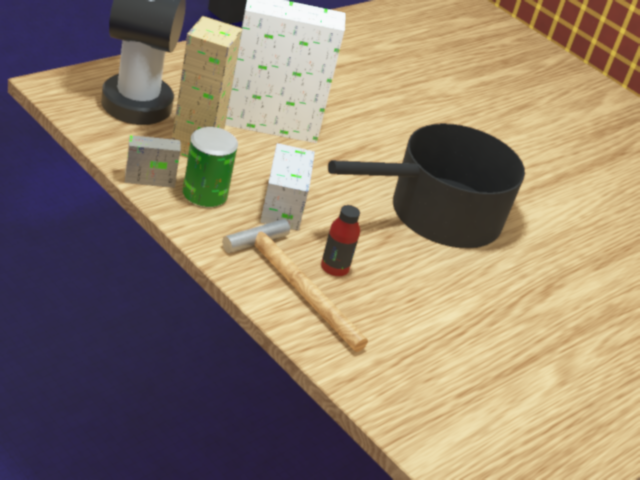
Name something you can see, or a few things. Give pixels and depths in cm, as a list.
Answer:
- pot [457,167]: 195.5 cm

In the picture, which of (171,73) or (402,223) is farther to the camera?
(171,73)

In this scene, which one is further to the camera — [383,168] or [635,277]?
[635,277]

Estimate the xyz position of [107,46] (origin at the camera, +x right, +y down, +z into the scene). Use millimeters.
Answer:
(-656, -597, 3438)

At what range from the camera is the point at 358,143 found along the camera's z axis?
2012 millimetres

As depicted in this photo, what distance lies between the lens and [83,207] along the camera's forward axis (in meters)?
2.80

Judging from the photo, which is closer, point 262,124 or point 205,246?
point 205,246

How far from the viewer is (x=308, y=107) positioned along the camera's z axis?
1.94m

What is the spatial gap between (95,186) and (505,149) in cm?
133.2

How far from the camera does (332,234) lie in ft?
5.46

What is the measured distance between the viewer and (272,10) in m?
1.85

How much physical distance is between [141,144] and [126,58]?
0.682ft

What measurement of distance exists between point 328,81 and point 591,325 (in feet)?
1.97

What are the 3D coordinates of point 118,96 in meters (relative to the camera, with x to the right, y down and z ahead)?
(-0.345, -0.246, 1.906)

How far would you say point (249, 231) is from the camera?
67.00 inches

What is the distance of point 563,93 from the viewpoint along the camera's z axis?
7.641ft

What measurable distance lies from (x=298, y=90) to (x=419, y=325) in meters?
0.50

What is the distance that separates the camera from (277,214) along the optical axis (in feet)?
5.76
